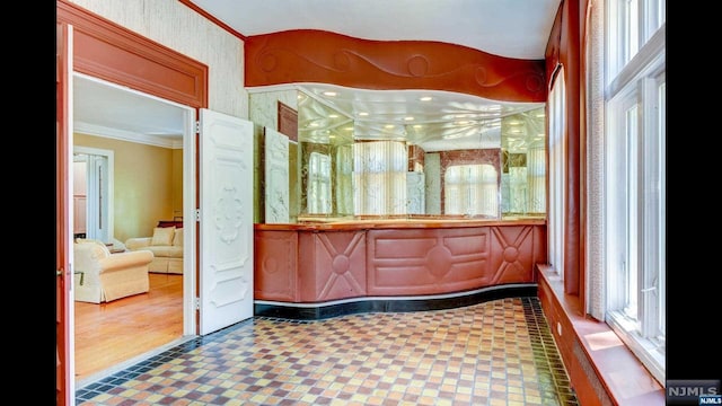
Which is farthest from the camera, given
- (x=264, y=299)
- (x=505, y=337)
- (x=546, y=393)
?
(x=264, y=299)

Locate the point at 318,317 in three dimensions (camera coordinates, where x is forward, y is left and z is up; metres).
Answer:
(4.16, 0.43, -1.17)

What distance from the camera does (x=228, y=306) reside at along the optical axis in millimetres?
3965

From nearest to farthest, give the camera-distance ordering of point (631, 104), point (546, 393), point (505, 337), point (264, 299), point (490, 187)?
point (631, 104) → point (546, 393) → point (505, 337) → point (264, 299) → point (490, 187)

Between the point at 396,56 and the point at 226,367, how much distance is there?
347cm

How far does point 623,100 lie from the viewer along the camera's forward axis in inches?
84.5

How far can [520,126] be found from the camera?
573 cm

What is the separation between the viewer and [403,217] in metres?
6.39

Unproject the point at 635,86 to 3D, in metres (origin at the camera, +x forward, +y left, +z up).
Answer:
(1.90, -1.28, 0.54)

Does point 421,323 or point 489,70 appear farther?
point 489,70

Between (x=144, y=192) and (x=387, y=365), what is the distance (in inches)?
310

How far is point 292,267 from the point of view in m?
4.21

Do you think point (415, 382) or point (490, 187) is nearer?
point (415, 382)

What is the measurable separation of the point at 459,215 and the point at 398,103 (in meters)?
2.15

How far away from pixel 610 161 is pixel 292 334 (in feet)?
9.42

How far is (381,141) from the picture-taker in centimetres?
635

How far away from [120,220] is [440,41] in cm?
731

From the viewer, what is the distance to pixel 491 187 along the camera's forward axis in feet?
19.9

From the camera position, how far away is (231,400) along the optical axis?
2434mm

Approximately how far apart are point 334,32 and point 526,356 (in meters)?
3.54

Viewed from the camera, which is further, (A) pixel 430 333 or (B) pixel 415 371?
(A) pixel 430 333

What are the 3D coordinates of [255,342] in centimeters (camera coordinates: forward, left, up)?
(352, 91, -120)

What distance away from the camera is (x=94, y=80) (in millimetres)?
2764
